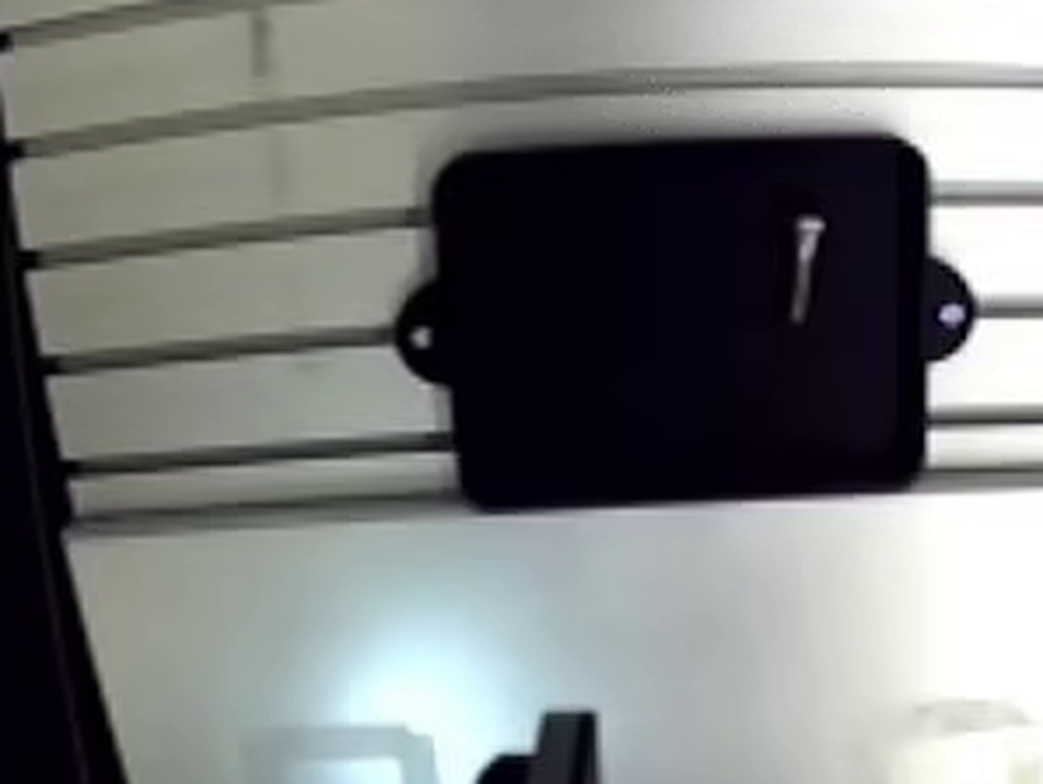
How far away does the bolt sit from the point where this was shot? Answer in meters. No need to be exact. 0.53 meters
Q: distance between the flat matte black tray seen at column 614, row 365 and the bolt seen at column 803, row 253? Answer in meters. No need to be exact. 0.09 meters
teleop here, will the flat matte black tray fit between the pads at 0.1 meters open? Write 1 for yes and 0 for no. 0
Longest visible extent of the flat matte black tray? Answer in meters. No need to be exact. 0.24 meters
